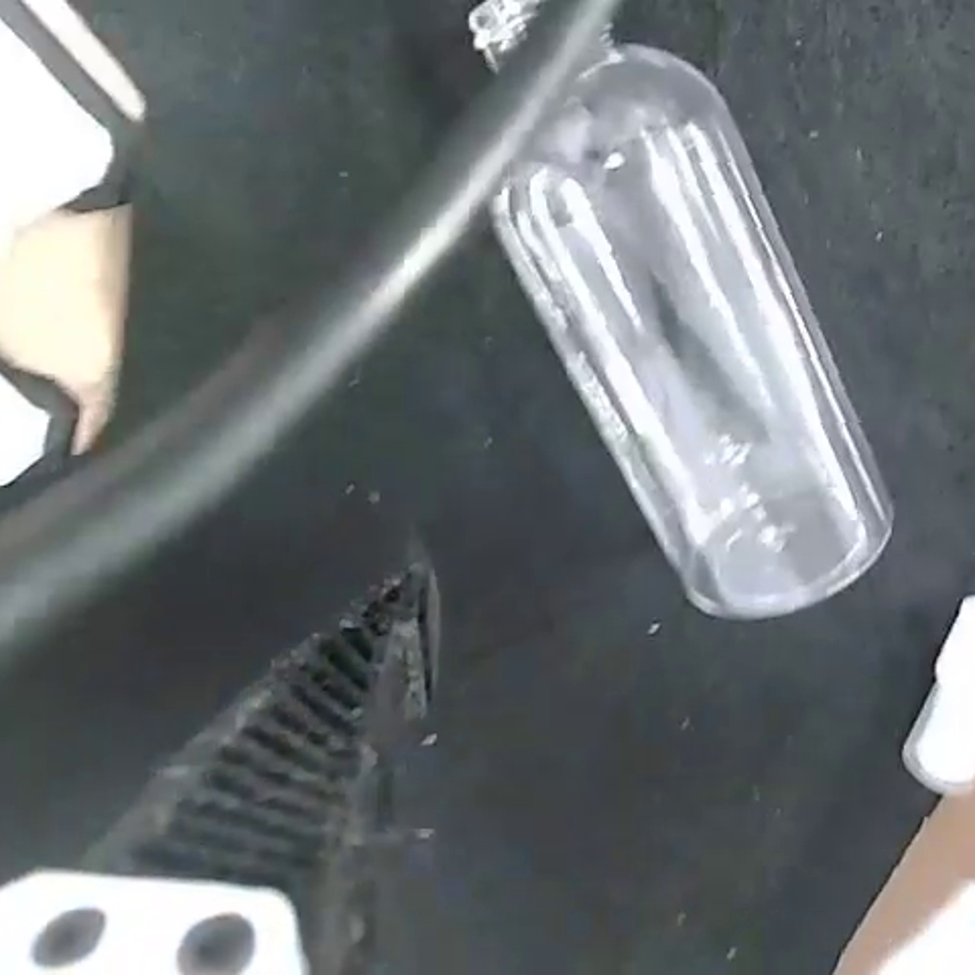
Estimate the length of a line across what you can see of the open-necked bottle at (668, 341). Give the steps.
True size ≈ 4.8 cm
Edge pixels: (578, 387), (796, 278)
Size in pixels = √((796 - 578)² + (387 - 278)²) = 244 px
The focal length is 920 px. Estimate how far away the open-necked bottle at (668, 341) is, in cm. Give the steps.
Distance from the camera = focal length · true size / size in pixels = 920 · 4.8 / 244 = 18.1 cm
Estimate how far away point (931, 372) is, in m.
0.195
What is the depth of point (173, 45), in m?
0.159
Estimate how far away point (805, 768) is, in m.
0.230
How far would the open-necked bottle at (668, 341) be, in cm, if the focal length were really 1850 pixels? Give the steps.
Distance from the camera = focal length · true size / size in pixels = 1850 · 4.8 / 244 = 36.4 cm
